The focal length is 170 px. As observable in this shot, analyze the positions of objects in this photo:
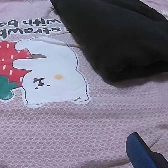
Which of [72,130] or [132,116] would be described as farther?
[132,116]

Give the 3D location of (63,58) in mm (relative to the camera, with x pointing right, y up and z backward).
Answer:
(-29, 37, -244)

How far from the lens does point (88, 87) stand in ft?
0.683

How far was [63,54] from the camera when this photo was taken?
251 mm

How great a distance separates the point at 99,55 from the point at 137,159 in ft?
0.479

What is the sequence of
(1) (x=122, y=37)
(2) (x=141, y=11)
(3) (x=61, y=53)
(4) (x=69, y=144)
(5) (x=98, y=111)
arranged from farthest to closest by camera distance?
(2) (x=141, y=11) > (3) (x=61, y=53) > (1) (x=122, y=37) > (5) (x=98, y=111) > (4) (x=69, y=144)

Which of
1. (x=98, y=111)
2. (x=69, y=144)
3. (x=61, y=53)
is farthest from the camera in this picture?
(x=61, y=53)

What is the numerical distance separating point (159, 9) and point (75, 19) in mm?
391

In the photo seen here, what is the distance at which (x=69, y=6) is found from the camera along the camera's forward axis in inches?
10.97

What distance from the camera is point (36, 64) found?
0.748 ft

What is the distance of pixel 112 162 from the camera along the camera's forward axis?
14.8 cm

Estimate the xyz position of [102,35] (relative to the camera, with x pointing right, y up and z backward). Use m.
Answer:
(0.025, 0.061, -0.213)

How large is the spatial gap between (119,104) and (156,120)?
0.048 m

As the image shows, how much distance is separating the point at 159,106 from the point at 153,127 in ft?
0.116

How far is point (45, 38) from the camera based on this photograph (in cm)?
26.8

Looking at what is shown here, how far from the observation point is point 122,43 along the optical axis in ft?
0.659

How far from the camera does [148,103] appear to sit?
20.1cm

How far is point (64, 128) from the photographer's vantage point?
0.533 feet

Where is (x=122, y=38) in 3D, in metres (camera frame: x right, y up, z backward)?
(0.049, 0.056, -0.204)

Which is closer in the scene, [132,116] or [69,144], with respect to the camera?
[69,144]

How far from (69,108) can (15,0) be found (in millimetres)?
319

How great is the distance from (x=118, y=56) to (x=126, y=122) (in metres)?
0.076

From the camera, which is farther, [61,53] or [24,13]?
[24,13]
